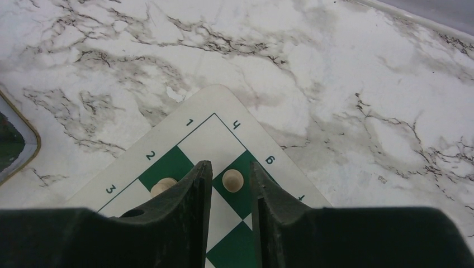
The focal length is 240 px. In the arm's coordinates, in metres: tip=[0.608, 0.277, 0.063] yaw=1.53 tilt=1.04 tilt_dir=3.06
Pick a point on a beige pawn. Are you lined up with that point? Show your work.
Beige pawn: pixel (232, 178)
Going straight down, the gripper lands at: (228, 167)
Error right in the picture: about 0.002 m
Error up in the picture: about -0.008 m
Picture right, in the arm's axes = (cos(yaw), sin(yaw)) = (cos(1.53), sin(1.53)) = (0.041, 0.999)
Picture up, in the arm's axes = (-sin(yaw), cos(yaw)) = (-0.999, 0.041)
Move = error right * picture right + error up * picture up = 0.002 * (0.041, 0.999) + (-0.008) * (-0.999, 0.041) = (0.008, 0.002) m
New position = tip + move = (0.608, 0.277) + (0.008, 0.002) = (0.616, 0.279) m
Distance to move = sqrt(0.008^2 + 0.002^2) = 0.008 m
Lined up (within 0.02 m)? 0.008 < 0.02, so yes
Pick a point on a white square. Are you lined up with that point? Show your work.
White square: pixel (211, 144)
Going straight down, the gripper lands at: (228, 167)
Error right in the picture: about -0.013 m
Error up in the picture: about 0.017 m
Picture right, in the arm's axes = (cos(yaw), sin(yaw)) = (cos(1.53), sin(1.53)) = (0.041, 0.999)
Picture up, in the arm's axes = (-sin(yaw), cos(yaw)) = (-0.999, 0.041)
Move = error right * picture right + error up * picture up = -0.013 * (0.041, 0.999) + 0.017 * (-0.999, 0.041) = (-0.018, -0.012) m
New position = tip + move = (0.608, 0.277) + (-0.018, -0.012) = (0.590, 0.265) m
Distance to move = sqrt((-0.018)^2 + (-0.012)^2) = 0.022 m
Lined up (within 0.02 m)? 0.022 >= 0.02, so no
